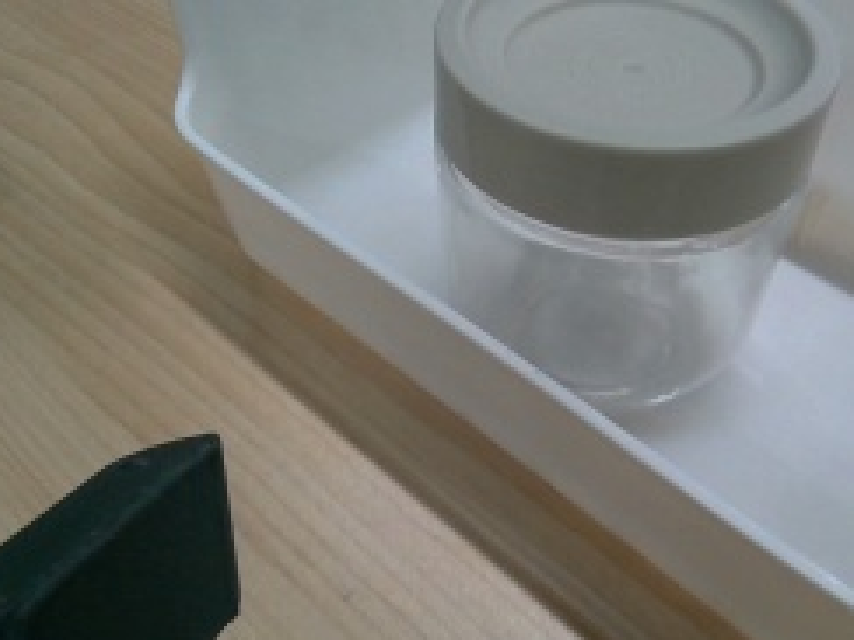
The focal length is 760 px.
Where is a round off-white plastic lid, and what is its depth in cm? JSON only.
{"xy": [642, 131], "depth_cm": 12.8}
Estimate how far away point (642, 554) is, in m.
0.172
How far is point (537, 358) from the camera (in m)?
0.181
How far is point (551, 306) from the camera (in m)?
0.165
